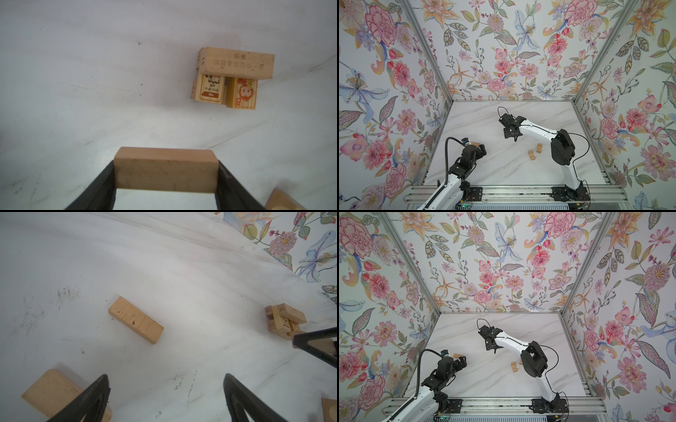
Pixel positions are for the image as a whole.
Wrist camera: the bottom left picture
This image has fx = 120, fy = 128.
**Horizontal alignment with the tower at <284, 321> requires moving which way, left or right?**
Confirmed: right.

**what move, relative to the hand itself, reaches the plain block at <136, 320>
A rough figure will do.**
It's 4 centimetres to the left, 1 centimetre up and 8 centimetres forward.

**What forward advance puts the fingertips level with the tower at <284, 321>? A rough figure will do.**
18 centimetres.

